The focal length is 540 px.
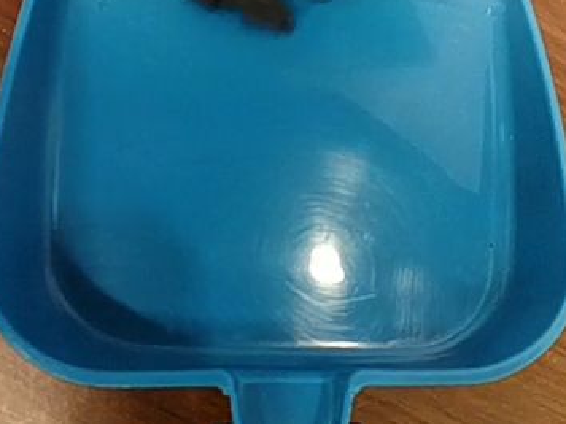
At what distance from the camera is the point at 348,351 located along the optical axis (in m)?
0.109

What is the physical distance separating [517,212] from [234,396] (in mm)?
76

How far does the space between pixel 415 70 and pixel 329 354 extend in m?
0.068

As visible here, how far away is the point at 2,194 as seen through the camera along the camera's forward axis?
92 mm

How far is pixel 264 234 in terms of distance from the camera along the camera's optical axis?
4.40 inches

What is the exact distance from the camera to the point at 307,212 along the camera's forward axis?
114mm

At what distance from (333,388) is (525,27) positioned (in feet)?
0.316

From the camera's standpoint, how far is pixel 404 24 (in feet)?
0.409

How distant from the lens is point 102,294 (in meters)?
0.106

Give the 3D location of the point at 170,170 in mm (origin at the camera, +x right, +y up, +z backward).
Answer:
(-24, 9, -112)

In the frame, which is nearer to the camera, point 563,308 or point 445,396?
point 563,308

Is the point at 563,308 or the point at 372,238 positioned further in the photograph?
the point at 372,238

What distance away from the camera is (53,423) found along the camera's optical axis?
10.6 cm

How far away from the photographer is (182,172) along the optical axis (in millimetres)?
112

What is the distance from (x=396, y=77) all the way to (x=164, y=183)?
0.058 meters

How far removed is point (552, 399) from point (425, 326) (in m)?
0.050

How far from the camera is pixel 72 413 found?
4.22 inches

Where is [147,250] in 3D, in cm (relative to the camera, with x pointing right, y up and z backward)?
(-2.8, -0.8, -10.9)

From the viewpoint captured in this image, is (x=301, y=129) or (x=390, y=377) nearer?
(x=390, y=377)

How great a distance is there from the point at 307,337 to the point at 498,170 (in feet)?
0.194

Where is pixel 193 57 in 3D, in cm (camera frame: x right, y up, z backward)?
(-2.0, 3.4, -11.6)
